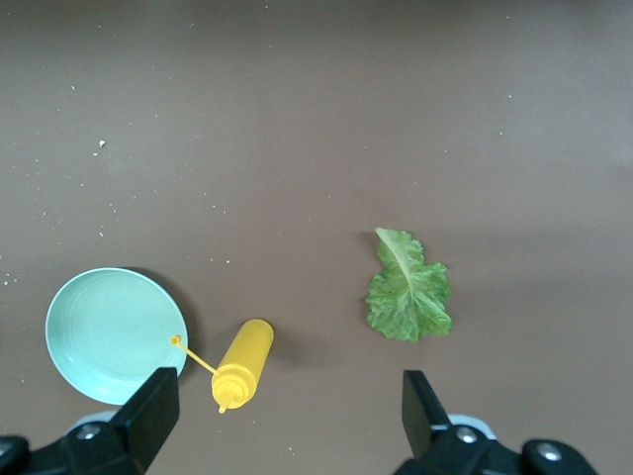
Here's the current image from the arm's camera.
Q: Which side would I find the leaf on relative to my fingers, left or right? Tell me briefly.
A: The answer is right.
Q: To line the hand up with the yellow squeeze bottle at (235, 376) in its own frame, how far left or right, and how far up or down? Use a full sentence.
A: It's 7.3 cm to the left and 10.7 cm down in the gripper's frame.
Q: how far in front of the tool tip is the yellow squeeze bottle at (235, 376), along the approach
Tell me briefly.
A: The yellow squeeze bottle at (235, 376) is 21.8 cm ahead.
